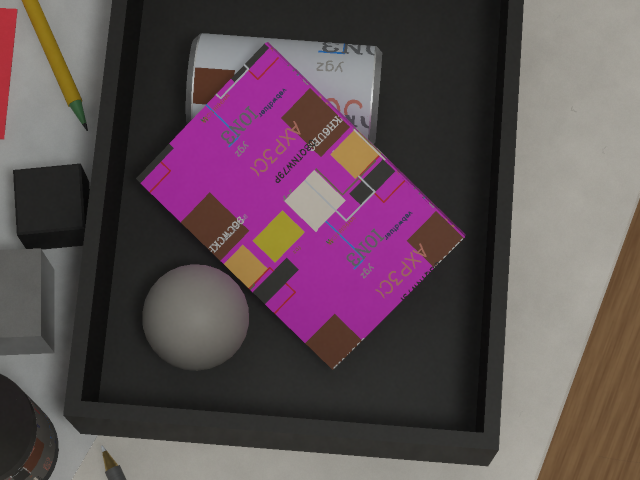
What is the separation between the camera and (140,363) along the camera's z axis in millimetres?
1141

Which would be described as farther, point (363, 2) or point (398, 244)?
point (363, 2)

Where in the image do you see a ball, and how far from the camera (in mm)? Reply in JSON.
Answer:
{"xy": [195, 317], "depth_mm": 1082}

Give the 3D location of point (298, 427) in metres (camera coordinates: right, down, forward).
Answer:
(-0.013, 0.112, 1.058)

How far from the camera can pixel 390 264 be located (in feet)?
3.653

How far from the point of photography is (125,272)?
1.157 m

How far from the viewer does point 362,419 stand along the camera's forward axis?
113.1 cm

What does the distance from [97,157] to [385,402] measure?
23.9 centimetres

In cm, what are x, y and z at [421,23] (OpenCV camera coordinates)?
(6.8, -14.6, 119.9)

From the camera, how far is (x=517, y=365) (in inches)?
45.02

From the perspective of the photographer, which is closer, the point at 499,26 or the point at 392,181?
the point at 392,181

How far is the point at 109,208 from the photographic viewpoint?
3.672ft

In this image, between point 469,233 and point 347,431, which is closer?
point 347,431

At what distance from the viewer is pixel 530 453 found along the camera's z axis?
112.9 centimetres

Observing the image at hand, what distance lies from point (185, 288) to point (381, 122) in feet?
0.618

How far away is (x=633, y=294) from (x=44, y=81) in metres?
0.840

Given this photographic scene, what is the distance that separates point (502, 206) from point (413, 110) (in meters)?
0.123

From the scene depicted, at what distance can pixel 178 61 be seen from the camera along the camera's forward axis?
119.3 cm
